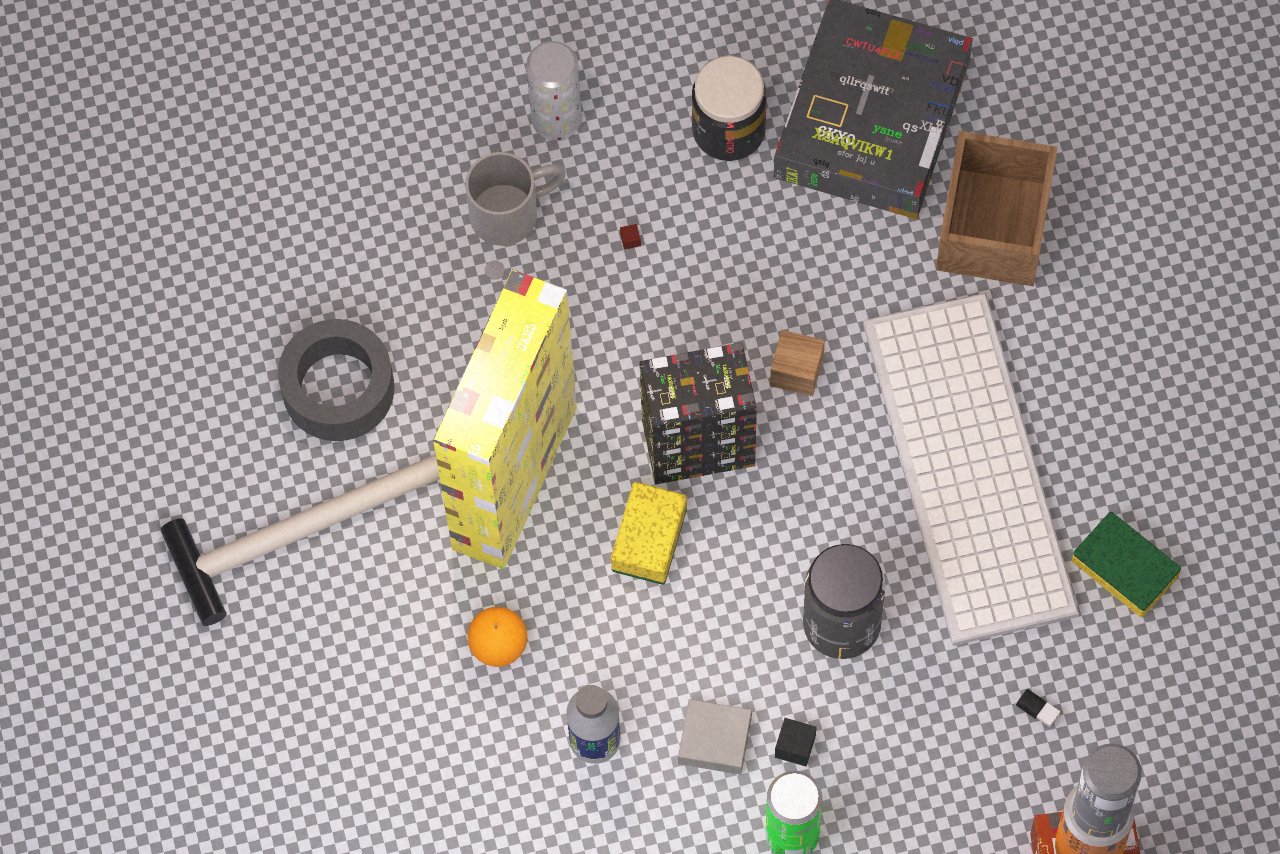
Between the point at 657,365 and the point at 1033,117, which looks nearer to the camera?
the point at 657,365

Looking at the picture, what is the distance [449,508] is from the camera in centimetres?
418.2

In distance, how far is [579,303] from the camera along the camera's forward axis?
173.10 inches

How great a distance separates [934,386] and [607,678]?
17.74 inches

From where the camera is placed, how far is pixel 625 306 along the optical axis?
14.418ft

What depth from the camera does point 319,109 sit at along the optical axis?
14.705ft

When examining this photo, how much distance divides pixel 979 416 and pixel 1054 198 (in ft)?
0.867

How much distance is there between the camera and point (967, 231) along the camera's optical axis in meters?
4.415

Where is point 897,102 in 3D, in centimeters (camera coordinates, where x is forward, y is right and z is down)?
(441.2, 26.6, -33.6)

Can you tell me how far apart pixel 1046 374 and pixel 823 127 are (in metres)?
0.344

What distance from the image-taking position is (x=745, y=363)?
4.193 metres

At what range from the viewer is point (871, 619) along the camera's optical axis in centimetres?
416.2

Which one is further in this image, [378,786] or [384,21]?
[384,21]

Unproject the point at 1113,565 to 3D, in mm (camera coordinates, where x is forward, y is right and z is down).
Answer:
(4255, 472, 138)

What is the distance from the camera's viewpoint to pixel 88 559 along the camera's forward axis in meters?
4.304

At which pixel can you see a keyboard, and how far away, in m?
(970, 469), 4.308 m

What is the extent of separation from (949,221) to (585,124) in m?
0.410
